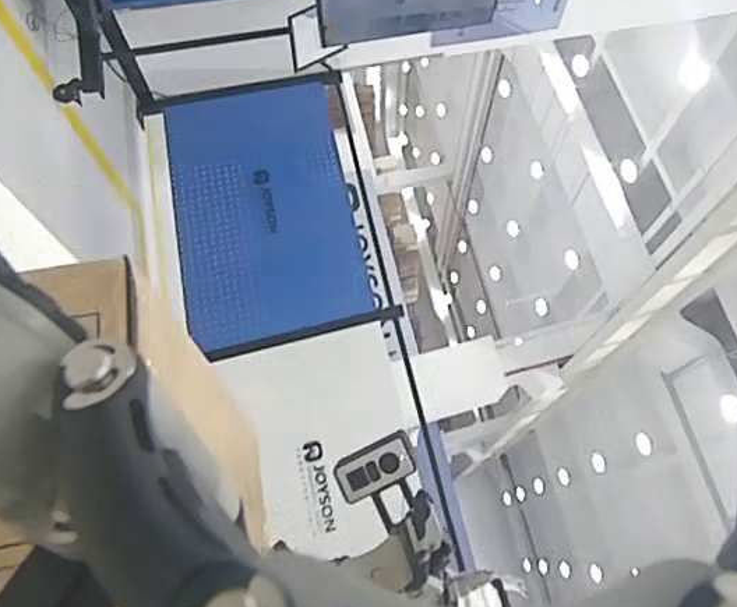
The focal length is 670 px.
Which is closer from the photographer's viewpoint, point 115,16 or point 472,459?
point 115,16

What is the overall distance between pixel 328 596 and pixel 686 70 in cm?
616.8

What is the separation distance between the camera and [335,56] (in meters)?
3.593

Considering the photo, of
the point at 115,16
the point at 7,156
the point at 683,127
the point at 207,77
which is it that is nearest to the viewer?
the point at 7,156

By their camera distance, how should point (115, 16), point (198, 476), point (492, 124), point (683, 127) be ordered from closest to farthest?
1. point (198, 476)
2. point (115, 16)
3. point (683, 127)
4. point (492, 124)

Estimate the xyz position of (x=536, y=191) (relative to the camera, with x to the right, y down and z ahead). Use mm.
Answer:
(1662, -1088, 6489)

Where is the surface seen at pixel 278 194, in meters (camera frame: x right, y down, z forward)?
(-0.495, -0.598, 3.768)

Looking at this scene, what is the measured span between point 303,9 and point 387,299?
4.975 feet

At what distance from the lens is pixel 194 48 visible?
132.59 inches

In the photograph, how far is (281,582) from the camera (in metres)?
0.070

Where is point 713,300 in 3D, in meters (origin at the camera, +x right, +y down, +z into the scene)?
(3.084, 0.027, 5.684)

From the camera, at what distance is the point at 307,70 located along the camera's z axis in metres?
3.637

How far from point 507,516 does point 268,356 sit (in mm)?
4616

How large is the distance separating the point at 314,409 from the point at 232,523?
329.8 centimetres

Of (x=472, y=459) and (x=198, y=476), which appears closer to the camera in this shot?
(x=198, y=476)

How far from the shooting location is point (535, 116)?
20.137 feet

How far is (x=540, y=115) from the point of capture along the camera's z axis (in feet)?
19.874

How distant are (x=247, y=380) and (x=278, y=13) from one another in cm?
180.2

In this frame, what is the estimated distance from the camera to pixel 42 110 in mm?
2526

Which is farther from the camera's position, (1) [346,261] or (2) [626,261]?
(2) [626,261]

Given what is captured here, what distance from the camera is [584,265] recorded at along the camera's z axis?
6.358 meters

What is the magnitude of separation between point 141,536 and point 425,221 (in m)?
6.403

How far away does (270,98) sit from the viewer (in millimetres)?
3977
